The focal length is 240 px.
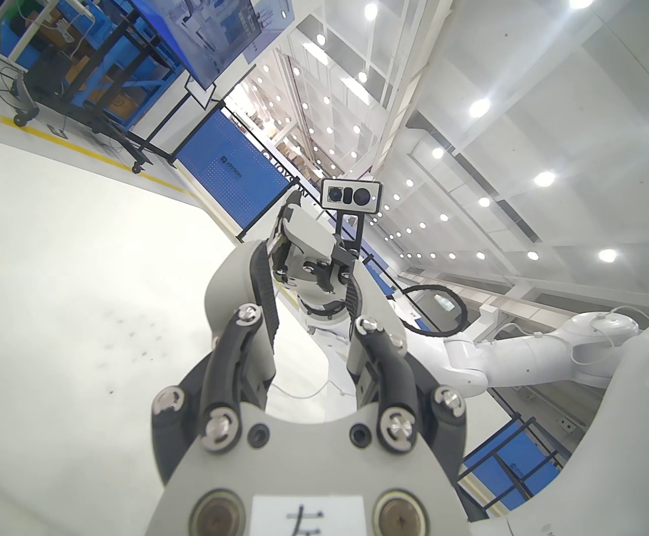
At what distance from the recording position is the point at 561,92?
2803mm

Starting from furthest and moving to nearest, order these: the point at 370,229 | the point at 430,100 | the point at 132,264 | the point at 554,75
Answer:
1. the point at 370,229
2. the point at 430,100
3. the point at 554,75
4. the point at 132,264

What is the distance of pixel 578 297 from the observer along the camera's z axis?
4.46m

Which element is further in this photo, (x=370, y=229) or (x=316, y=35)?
(x=370, y=229)

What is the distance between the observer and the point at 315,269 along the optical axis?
7.78 inches

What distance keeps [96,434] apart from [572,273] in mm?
6696

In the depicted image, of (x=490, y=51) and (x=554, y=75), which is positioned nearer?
(x=554, y=75)

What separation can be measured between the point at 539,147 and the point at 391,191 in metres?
3.72

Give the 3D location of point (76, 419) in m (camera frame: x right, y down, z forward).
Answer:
(-0.173, 0.110, 0.160)

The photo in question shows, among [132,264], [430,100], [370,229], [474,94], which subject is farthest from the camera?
[370,229]

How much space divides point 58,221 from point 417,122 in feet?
20.07

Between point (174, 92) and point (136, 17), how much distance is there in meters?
1.11

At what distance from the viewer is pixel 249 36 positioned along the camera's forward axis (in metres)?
2.20

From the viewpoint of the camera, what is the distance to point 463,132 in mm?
4269

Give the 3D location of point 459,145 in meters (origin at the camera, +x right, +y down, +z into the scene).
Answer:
(2.759, -2.336, 4.496)

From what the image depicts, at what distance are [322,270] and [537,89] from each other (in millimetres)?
4794

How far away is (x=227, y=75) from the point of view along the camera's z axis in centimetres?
278.0

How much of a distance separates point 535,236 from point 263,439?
6393 mm

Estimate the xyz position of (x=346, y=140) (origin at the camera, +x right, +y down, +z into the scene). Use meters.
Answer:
(0.823, -3.373, 6.323)

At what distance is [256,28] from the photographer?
218.9cm

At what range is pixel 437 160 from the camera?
5.21 metres

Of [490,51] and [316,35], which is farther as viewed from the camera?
[316,35]

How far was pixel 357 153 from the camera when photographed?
642.7 centimetres
